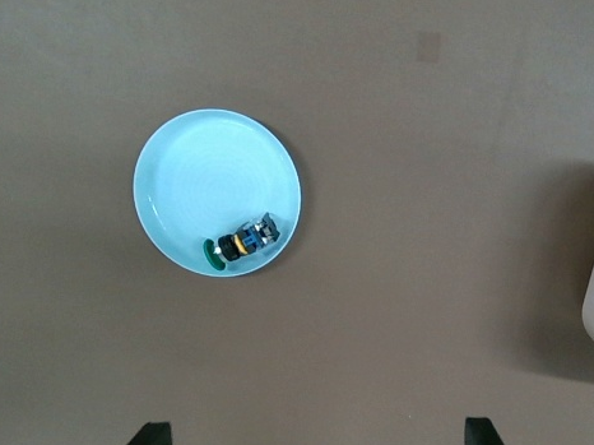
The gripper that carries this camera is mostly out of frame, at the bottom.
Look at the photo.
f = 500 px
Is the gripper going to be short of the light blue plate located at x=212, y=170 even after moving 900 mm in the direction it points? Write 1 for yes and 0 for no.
0
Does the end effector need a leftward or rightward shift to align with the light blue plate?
Left.
